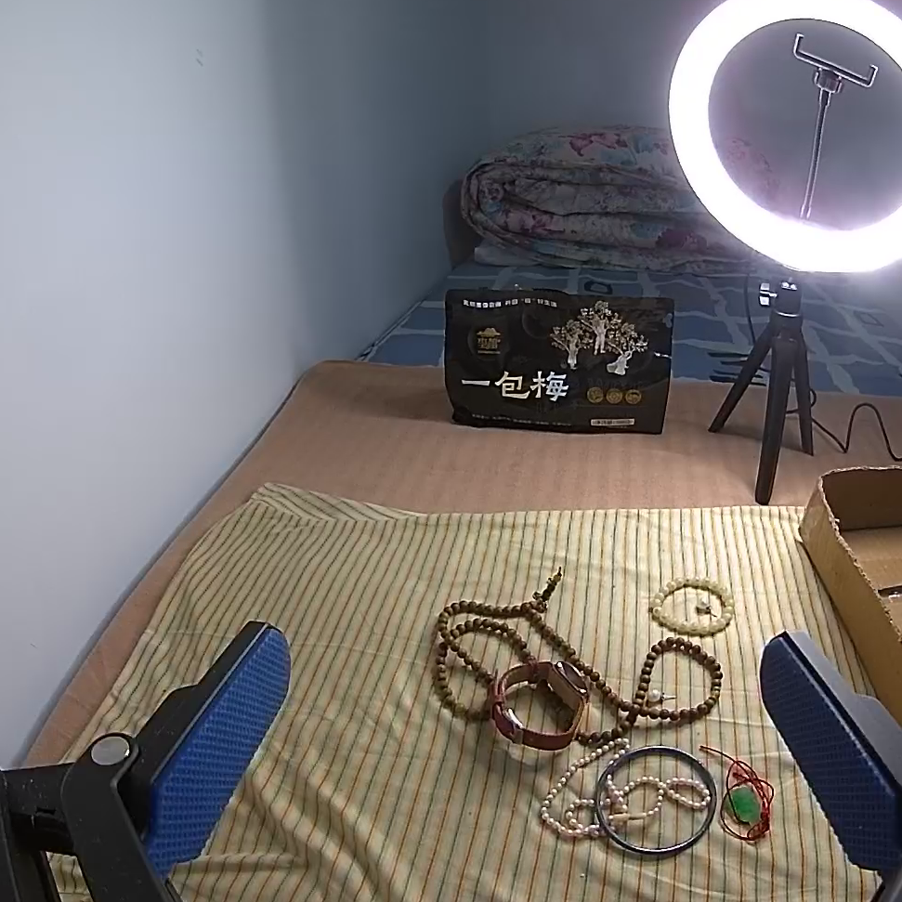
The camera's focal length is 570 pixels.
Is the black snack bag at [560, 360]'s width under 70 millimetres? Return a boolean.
False
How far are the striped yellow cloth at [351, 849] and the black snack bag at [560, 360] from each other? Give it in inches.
18.6 inches or so.
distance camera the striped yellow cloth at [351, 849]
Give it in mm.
Maybe 251 millimetres.
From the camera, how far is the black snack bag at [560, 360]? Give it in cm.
About 57.6 centimetres.
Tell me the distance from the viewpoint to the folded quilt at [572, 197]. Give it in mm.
Depth: 1131 millimetres.
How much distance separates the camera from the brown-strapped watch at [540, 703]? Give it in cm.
33.7 centimetres or so.
